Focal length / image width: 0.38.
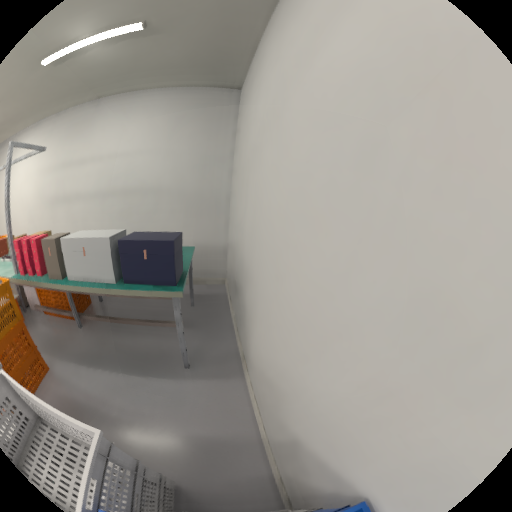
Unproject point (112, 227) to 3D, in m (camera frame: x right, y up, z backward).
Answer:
(-1.975, 0.392, -2.123)

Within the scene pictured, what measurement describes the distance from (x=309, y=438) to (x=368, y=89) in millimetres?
832

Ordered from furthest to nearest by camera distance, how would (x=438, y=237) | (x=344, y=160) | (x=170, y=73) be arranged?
1. (x=170, y=73)
2. (x=344, y=160)
3. (x=438, y=237)

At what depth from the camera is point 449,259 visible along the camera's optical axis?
13.6 centimetres

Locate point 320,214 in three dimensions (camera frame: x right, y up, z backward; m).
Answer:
(0.147, 0.094, -0.415)

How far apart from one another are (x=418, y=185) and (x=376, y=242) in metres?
0.111

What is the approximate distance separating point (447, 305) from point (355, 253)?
7.29 inches

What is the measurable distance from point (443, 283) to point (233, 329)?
1.840m

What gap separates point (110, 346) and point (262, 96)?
2.244 m

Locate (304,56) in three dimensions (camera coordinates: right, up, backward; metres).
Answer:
(0.162, 0.666, -0.379)

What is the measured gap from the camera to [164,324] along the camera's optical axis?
60.28 inches

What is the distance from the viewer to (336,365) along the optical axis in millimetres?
326

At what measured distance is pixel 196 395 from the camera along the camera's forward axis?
3.354 ft

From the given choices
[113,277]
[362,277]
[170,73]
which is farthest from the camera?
[170,73]

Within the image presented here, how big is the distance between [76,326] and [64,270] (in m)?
0.897

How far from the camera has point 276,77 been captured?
0.646 meters

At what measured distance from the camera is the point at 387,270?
0.764 ft

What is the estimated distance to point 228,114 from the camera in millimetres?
2031

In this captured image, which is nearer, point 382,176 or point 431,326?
point 431,326

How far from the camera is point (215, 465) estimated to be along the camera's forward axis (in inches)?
22.09

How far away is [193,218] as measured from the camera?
7.781 ft

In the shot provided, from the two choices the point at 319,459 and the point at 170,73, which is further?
the point at 170,73

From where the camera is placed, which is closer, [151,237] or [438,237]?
[438,237]
